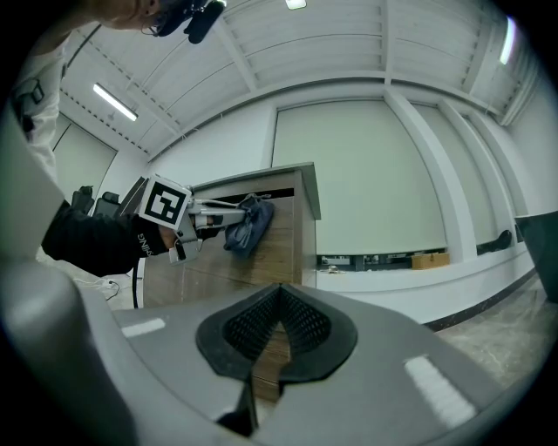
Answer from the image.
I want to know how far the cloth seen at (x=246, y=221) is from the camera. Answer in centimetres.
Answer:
28.0 centimetres
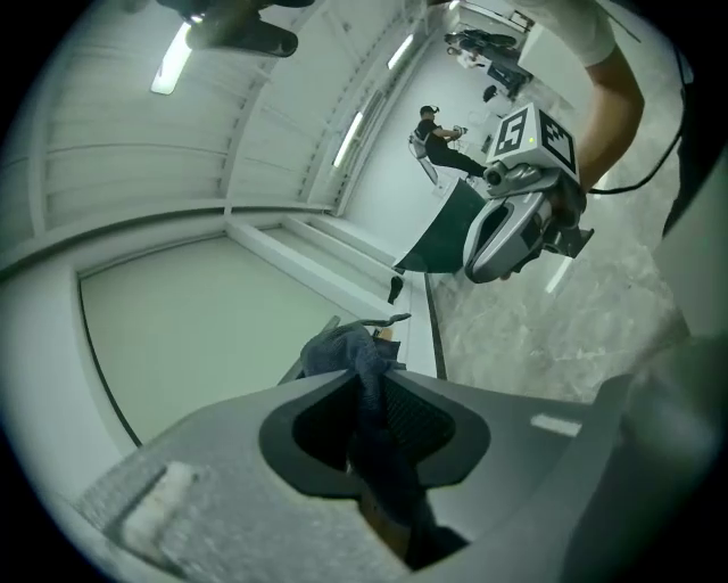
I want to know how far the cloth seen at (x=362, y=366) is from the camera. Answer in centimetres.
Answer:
10.2 centimetres
